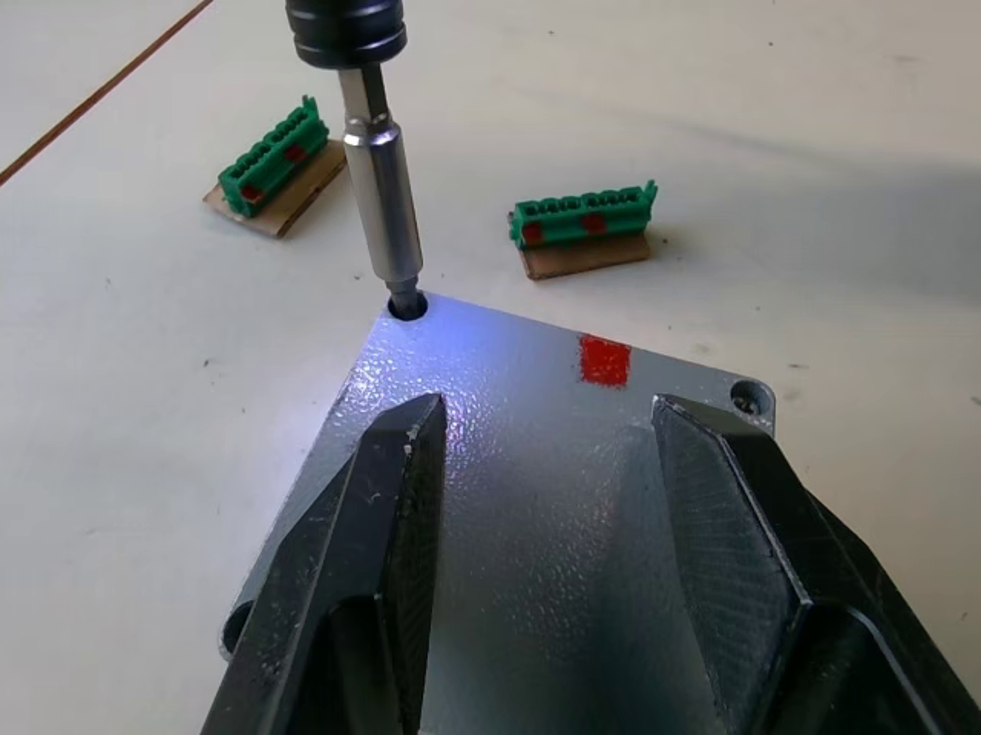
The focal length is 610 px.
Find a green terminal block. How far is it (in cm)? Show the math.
Position in the image: (250, 182)
Endpoints: (260, 141), (291, 175)
Apparent size = sqrt((291 - 260)^2 + (175 - 141)^2) = 46 px
Physical size ≈ 1.4 cm
Distance from the camera = focal length * physical size / apparent size = 610 * 1.4 / 46 = 18.6 cm
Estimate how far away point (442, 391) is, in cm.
10.6
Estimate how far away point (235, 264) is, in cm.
19.1
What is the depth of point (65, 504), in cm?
14.5
